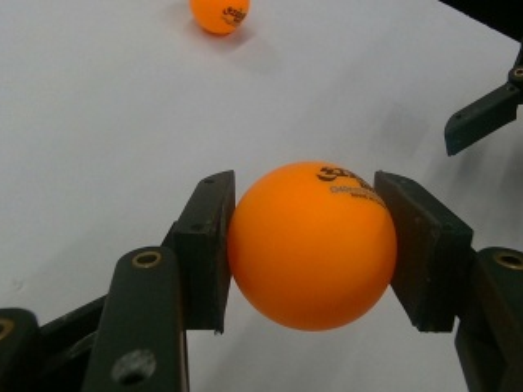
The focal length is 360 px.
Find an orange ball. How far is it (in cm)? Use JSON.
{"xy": [312, 232], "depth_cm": 7.7}
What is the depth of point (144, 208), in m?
0.17
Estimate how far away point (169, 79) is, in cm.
21.5
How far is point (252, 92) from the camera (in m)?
0.23
